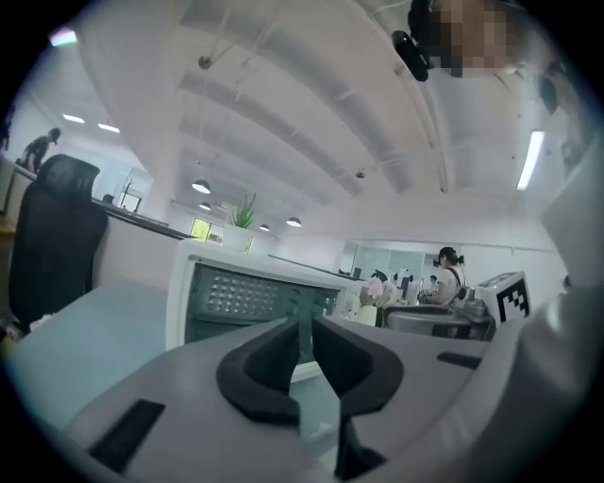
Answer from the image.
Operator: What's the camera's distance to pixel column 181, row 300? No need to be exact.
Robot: 16 cm
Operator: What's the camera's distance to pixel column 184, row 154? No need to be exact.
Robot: 295 cm
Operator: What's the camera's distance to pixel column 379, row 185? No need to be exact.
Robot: 335 cm
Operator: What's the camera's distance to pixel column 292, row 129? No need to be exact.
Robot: 248 cm
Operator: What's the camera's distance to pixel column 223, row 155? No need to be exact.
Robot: 312 cm
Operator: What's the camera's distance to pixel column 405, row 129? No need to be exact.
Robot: 177 cm
